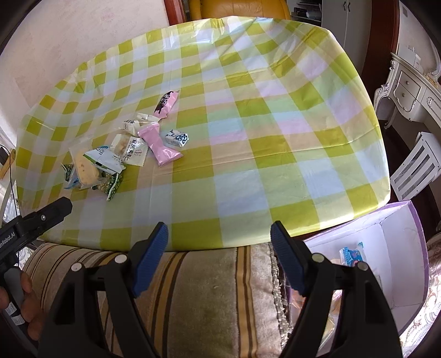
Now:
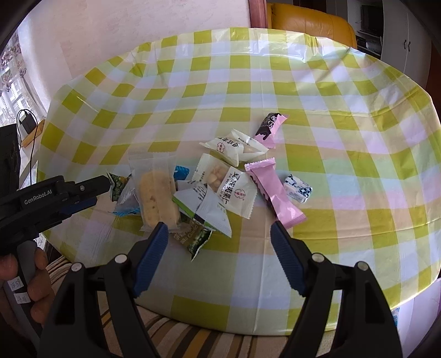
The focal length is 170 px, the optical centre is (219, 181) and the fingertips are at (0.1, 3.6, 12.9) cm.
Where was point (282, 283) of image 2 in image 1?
[164, 203]
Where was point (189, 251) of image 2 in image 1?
[106, 194]
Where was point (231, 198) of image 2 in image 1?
[131, 156]
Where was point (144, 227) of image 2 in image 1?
[81, 186]
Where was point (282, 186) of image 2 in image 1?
[160, 138]
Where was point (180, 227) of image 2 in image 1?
[100, 180]
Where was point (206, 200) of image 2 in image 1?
[104, 154]
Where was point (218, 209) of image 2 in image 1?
[112, 159]
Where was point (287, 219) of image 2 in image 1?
[164, 158]
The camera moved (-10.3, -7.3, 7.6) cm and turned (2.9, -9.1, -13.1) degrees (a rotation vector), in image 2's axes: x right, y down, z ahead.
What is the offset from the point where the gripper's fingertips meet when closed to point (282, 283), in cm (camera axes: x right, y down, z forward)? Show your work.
Match in image 1: (164, 203)
Lens distortion: too large to triangulate
Depth by eye ≈ 13.5 cm
Right of the camera ≈ 6.0 cm
Down from the camera ≈ 9.8 cm
Offset = (right, down, depth) - fingertips = (6.0, 9.8, 13.5) - (0.1, 3.6, 12.9) = (5.9, 6.2, 0.6) cm
Between the fingers? no
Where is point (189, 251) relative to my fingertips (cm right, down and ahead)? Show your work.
Match in image 1: (106, 194)
Lens distortion: too large to triangulate
Depth by eye ≈ 15.3 cm
Right of the camera ≈ -2.9 cm
Down from the camera ≈ 6.7 cm
Offset = (right, down, depth) - fingertips = (-2.9, 6.7, 15.3) - (0.1, 3.6, 12.9) = (-3.0, 3.1, 2.4) cm
Between the fingers? no
